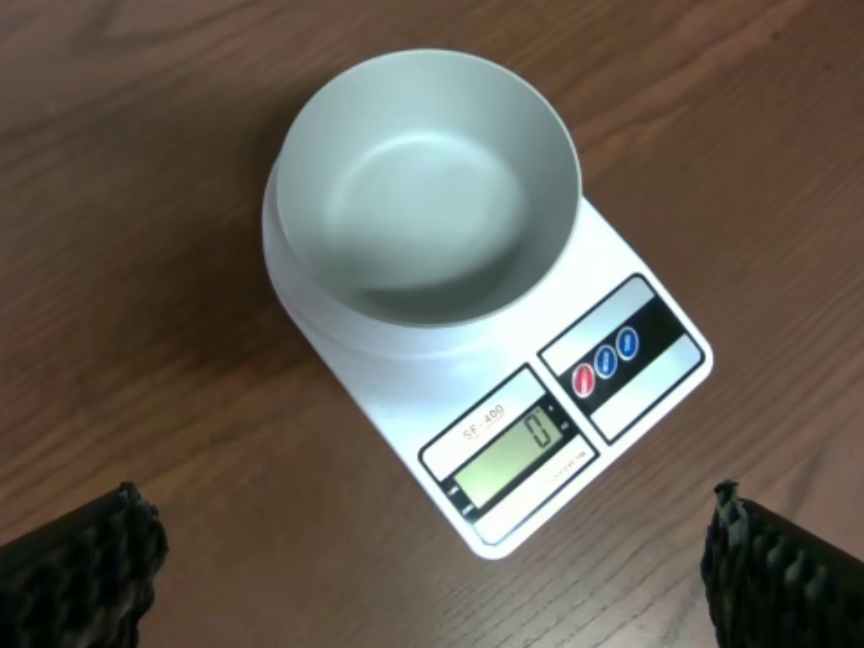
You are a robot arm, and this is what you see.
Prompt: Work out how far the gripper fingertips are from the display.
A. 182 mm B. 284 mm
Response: A

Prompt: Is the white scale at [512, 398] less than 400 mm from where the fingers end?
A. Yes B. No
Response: A

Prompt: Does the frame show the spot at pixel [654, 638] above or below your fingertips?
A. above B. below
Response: B

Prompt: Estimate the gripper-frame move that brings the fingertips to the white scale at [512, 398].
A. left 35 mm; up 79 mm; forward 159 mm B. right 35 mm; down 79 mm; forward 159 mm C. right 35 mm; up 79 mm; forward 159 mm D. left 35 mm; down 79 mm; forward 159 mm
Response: B

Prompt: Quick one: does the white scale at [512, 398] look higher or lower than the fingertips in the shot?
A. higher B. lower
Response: A

